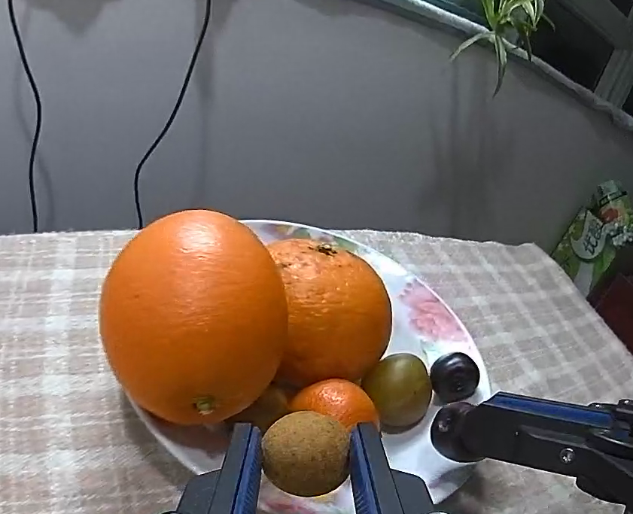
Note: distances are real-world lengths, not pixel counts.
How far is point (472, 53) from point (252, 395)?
50.7cm

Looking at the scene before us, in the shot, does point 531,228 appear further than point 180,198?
Yes

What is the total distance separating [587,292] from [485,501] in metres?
0.705

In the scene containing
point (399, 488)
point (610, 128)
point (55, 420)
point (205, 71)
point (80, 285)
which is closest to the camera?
point (399, 488)

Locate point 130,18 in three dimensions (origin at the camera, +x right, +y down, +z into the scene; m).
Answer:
(-0.160, -0.216, 0.348)

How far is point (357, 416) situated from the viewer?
167 millimetres

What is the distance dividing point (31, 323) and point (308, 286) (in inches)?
5.45

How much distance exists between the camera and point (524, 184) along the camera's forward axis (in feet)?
2.228

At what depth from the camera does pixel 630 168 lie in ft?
2.494

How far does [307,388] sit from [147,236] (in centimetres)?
8.5

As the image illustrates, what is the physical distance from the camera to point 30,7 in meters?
0.299

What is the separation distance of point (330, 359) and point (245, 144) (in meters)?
0.344

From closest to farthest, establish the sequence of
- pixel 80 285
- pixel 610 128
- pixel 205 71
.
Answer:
pixel 80 285 → pixel 205 71 → pixel 610 128

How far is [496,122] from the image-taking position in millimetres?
581

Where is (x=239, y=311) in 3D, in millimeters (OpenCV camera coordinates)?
(-23, 16, 135)

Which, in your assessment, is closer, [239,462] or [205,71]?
[239,462]

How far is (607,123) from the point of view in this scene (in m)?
0.658

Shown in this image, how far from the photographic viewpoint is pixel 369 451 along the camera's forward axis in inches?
3.98

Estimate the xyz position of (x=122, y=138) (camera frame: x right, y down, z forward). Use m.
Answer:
(-0.187, -0.120, 0.416)

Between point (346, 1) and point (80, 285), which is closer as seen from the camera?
point (80, 285)

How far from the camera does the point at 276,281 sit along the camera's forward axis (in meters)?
0.154

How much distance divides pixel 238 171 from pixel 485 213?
0.397m

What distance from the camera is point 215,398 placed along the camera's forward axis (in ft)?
0.428
